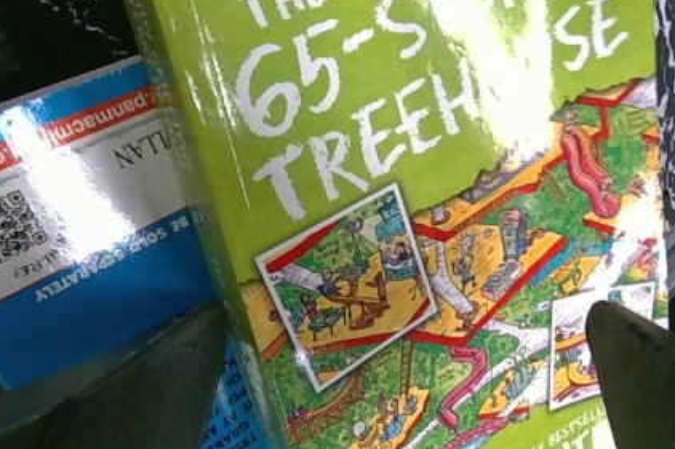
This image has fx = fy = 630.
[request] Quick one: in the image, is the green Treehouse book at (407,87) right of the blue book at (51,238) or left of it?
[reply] right
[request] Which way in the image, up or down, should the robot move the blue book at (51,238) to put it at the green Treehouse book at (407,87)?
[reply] up
